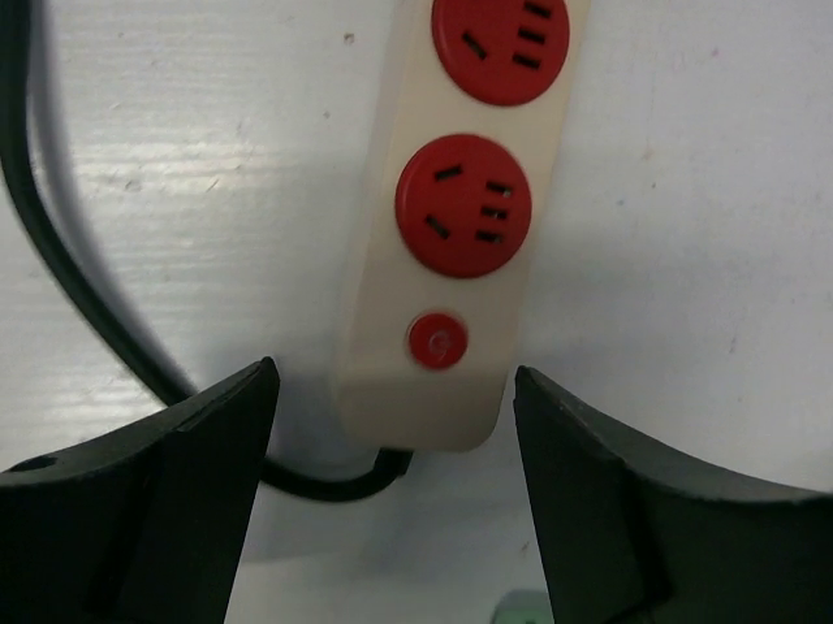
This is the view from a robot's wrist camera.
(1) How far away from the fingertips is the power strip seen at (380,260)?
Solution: approximately 38 millimetres
